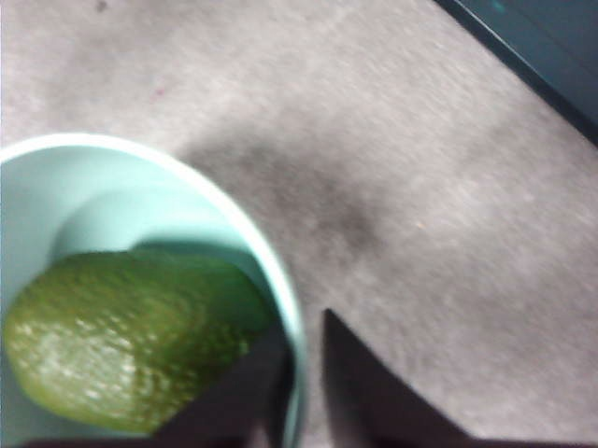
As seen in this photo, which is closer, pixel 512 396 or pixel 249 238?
pixel 249 238

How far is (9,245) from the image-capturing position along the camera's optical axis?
0.13 metres

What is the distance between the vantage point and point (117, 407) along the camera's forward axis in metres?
0.11

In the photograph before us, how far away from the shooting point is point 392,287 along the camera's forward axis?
0.479 ft

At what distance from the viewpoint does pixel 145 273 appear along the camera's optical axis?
123 millimetres

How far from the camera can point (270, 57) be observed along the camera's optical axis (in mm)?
153

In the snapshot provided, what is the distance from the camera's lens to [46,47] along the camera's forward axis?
0.569 ft

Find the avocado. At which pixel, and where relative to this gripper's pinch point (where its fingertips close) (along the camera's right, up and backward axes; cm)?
[121, 355], offset (-4.9, -0.5, 1.4)

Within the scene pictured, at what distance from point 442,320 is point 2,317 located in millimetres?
142

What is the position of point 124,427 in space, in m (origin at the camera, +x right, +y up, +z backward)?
(-0.048, -0.054, -0.112)

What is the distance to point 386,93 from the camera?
14.5 centimetres

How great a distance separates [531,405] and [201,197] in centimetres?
12.6

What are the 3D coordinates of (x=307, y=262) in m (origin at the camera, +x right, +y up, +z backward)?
(0.001, -0.015, -0.152)

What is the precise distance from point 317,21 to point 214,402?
128 millimetres

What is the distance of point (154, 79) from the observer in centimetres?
16.3

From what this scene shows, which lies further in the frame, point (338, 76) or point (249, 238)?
point (338, 76)

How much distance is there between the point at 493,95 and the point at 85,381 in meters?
0.15

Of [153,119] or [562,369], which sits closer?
[562,369]
